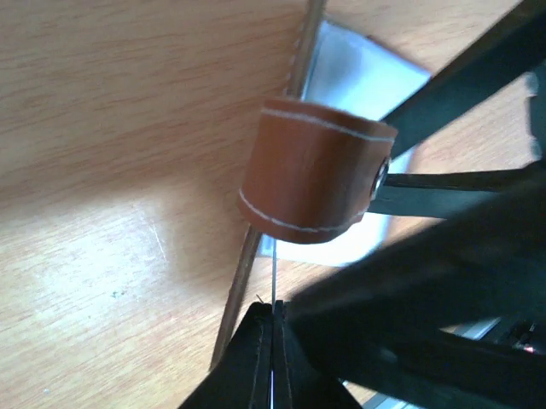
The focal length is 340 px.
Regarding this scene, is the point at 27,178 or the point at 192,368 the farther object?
the point at 192,368

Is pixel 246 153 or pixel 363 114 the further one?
pixel 363 114

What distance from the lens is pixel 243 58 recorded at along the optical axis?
4.66 inches

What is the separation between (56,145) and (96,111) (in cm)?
1.5

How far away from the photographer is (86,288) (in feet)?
0.389

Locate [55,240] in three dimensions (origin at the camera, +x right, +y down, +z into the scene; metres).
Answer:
(-0.070, 0.013, 0.108)

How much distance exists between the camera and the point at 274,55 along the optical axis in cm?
12.4

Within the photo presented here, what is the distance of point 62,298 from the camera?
11.5cm

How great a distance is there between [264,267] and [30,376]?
9.8 centimetres

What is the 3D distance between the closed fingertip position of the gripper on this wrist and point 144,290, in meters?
0.061

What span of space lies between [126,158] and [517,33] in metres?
0.111

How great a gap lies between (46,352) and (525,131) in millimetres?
319

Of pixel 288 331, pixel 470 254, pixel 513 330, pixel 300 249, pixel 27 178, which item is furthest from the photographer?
pixel 513 330

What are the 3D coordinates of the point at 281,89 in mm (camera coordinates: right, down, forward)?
(4, -44, 131)

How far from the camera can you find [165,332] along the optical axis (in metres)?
0.143

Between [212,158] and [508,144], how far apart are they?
0.229m

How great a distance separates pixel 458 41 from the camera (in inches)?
6.85

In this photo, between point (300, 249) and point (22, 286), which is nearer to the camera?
point (22, 286)

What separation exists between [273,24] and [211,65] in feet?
0.093

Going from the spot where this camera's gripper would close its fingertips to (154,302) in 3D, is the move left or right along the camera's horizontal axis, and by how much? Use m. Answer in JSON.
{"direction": "left", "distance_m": 0.048}

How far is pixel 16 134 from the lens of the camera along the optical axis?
9.3 cm

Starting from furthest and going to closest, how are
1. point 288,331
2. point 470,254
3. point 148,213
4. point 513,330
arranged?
point 513,330 > point 148,213 > point 288,331 > point 470,254

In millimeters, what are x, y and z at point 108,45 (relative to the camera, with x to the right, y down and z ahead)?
(-47, -46, 97)

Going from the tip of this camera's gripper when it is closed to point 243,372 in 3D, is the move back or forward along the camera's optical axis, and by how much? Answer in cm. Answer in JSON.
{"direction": "back", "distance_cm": 3.7}

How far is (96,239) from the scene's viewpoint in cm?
11.4

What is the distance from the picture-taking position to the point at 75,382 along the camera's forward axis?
12.9cm

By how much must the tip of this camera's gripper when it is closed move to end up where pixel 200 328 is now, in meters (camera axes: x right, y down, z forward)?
(-0.033, 0.024, 0.057)
